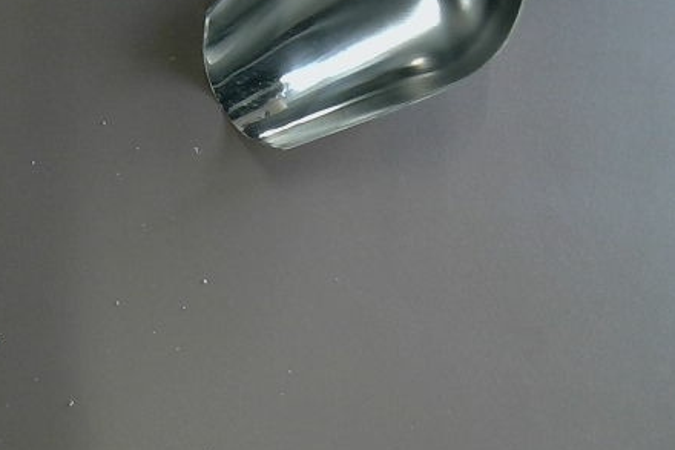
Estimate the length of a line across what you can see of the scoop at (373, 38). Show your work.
Physical span ≈ 13.6 cm
Edges: (203, 38), (507, 38)
Apparent span = 507 - 203 = 304 px
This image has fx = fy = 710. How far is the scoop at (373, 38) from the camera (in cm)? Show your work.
Depth = focal length · physical span / apparent span = 710 · 13.6 / 304 = 31.8 cm
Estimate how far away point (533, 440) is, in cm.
37.6
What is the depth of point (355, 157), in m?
0.350
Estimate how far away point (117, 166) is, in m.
0.336
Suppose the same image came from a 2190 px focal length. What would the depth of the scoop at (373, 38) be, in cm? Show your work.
Depth = focal length · physical span / apparent span = 2190 · 13.6 / 304 = 98.0 cm
